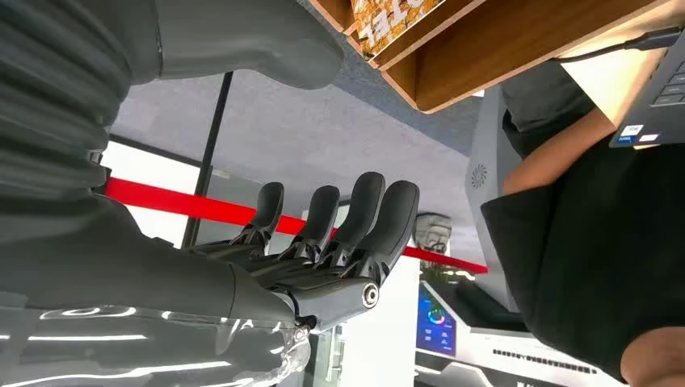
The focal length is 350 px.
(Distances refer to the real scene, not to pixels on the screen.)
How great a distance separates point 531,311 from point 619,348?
147mm

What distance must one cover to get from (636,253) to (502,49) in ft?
1.998

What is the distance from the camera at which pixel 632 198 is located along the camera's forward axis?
23.76 inches

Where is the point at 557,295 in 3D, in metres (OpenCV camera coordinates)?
(0.404, 0.183, 0.645)

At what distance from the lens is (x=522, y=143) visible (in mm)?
773

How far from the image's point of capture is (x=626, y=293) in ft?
1.870

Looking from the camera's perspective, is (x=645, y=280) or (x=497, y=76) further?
(x=645, y=280)

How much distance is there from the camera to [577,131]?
0.653 m

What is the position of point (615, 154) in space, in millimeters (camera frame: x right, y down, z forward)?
(506, -81, 634)

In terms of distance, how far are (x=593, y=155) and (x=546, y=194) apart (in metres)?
0.109

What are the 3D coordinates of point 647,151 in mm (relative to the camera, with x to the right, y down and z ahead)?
(546, -82, 614)

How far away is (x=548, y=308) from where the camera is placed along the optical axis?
0.655 meters

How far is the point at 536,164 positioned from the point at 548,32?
2.128 feet

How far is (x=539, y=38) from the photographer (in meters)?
0.150

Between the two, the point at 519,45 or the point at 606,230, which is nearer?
the point at 519,45

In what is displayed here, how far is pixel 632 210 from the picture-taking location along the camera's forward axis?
0.598 metres

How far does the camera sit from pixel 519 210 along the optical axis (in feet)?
2.324

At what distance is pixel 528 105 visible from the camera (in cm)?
70.5

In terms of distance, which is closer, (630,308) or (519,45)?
(519,45)

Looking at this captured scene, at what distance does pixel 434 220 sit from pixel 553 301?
128.22 inches

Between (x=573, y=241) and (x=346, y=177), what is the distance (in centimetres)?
242.6
